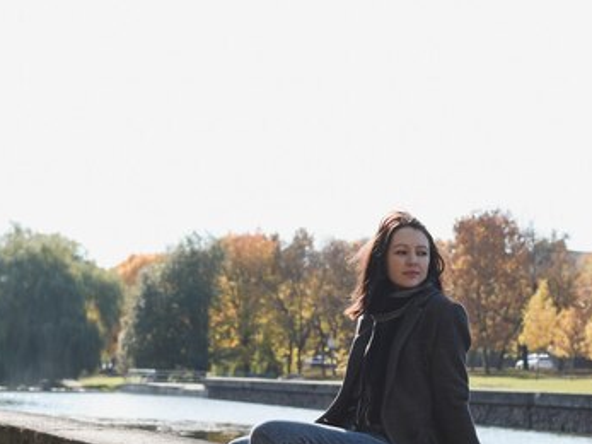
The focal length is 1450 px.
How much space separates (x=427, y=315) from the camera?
5.11 metres

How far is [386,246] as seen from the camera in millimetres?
5322

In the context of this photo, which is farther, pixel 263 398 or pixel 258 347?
pixel 258 347

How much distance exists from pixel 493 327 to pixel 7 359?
960 inches

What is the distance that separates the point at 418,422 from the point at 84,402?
5351 cm

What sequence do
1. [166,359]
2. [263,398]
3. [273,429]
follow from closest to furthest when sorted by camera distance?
[273,429], [263,398], [166,359]

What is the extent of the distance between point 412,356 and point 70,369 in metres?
61.4

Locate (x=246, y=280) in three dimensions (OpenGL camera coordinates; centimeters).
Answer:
(-265, -315, -7733)

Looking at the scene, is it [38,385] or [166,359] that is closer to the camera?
[38,385]

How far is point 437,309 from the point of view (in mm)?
5083

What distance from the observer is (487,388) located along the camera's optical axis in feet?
155

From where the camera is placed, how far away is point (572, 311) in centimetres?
7181

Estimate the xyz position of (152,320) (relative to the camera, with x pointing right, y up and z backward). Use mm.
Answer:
(-7544, -5165, -76048)

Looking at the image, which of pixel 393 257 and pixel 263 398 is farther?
pixel 263 398

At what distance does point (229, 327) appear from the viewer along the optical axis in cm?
7782

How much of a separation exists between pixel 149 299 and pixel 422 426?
7133 centimetres

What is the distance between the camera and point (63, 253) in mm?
67559

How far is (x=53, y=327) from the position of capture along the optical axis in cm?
6520

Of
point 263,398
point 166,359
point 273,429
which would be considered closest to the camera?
point 273,429

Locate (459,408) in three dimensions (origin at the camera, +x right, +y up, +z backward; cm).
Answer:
(56, -64, -497)

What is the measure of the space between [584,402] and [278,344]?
134 feet

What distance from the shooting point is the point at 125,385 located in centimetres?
7395

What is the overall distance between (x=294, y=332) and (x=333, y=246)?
5.03 meters
